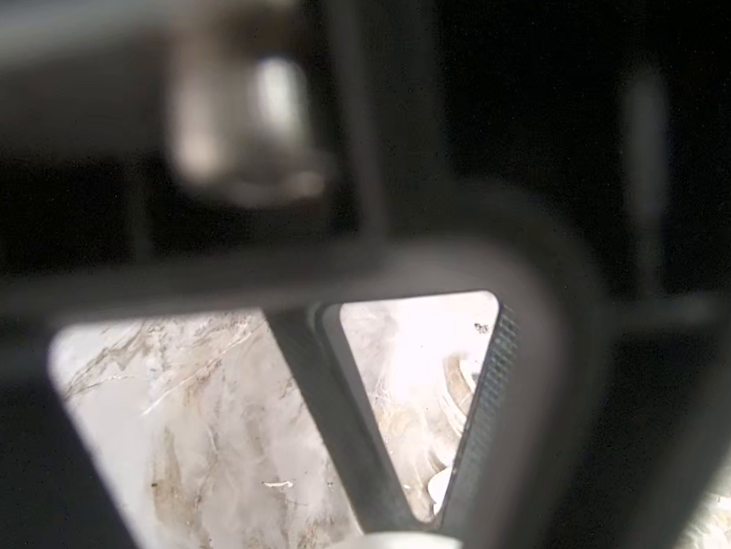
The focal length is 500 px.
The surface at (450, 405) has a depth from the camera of 27 centimeters.
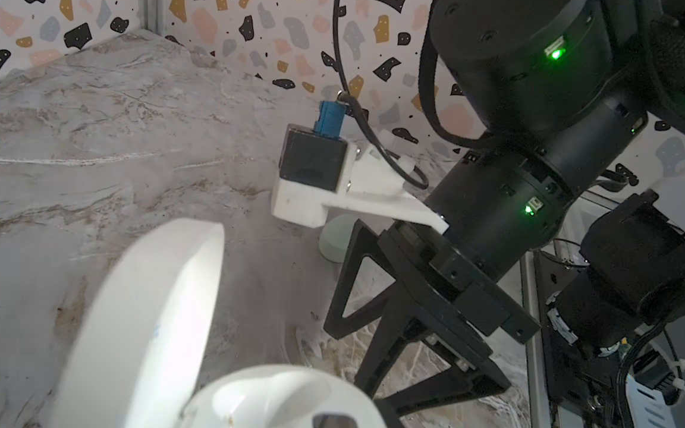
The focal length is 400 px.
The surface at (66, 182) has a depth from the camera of 39 centimeters.
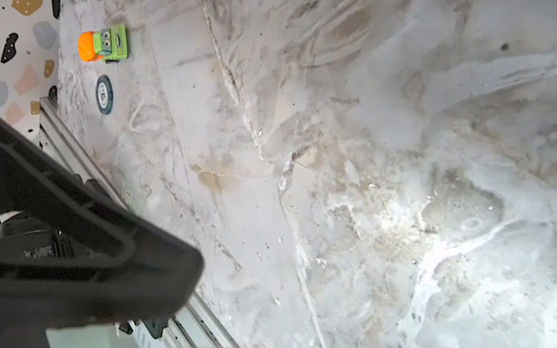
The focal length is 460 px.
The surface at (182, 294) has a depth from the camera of 8 centimeters.
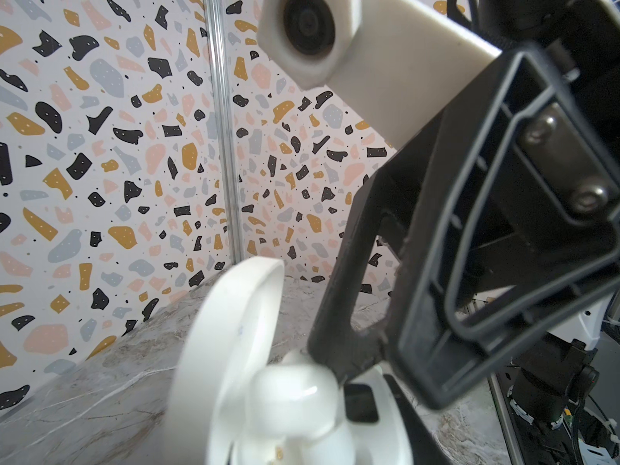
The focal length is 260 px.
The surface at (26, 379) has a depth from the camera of 45 centimeters.
